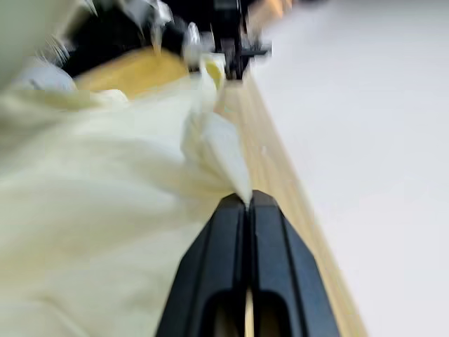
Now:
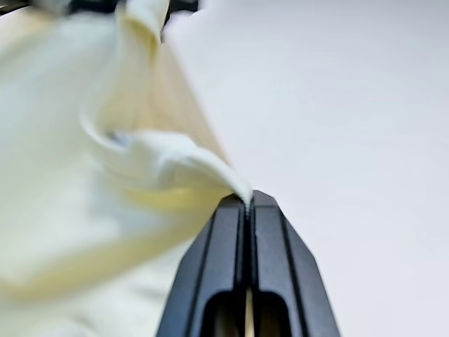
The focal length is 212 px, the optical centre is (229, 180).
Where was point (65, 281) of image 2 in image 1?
hidden
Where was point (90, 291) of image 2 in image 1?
hidden
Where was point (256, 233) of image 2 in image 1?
on the gripper
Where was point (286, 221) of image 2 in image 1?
on the gripper
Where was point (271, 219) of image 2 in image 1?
on the gripper
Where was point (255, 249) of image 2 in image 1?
on the gripper
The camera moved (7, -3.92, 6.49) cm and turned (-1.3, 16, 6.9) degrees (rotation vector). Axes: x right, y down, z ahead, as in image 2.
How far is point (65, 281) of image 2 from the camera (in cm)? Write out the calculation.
Same point in image 1: hidden, so can't triangulate
Depth by eye: about 13.6 cm
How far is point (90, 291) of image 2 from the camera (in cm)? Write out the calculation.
Same point in image 1: hidden, so can't triangulate
Depth by eye: about 13.2 cm
